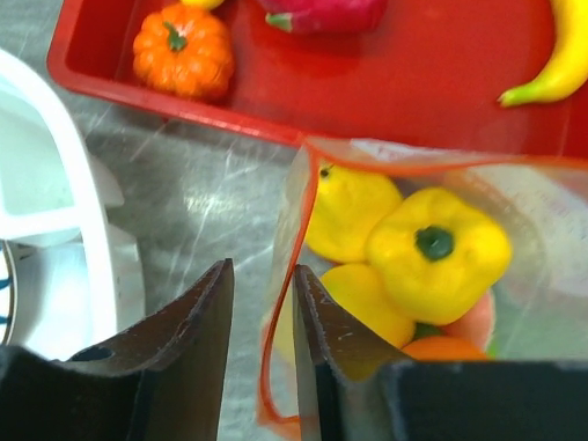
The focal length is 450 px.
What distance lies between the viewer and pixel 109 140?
0.386m

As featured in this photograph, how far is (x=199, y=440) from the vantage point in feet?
0.317

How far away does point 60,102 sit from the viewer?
0.745 ft

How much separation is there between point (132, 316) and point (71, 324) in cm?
4.3

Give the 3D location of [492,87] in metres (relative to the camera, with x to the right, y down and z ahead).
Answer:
(0.178, -0.119, 0.408)

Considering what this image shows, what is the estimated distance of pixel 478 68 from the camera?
40.8 centimetres

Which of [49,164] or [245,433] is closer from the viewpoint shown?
[49,164]

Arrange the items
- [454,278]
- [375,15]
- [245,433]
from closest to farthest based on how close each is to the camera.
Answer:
[454,278] → [375,15] → [245,433]

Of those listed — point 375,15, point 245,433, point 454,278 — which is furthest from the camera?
point 245,433

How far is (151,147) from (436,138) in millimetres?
250

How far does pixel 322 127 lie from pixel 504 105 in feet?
0.531

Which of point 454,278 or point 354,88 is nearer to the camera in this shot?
point 454,278

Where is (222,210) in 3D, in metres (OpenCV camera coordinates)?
(-0.061, -0.009, 0.390)

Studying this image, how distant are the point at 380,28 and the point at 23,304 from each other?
14.41 inches

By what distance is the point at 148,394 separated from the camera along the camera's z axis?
0.060 metres

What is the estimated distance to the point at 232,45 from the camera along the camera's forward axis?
14.20 inches

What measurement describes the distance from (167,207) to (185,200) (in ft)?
0.055

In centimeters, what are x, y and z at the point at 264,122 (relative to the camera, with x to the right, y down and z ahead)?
(-2.1, -7.0, 32.0)

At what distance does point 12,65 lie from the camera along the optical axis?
226 mm

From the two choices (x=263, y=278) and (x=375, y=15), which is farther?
(x=263, y=278)

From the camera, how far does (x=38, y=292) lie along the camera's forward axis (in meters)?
0.328

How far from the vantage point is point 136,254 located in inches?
13.99

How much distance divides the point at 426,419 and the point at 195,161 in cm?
37.7
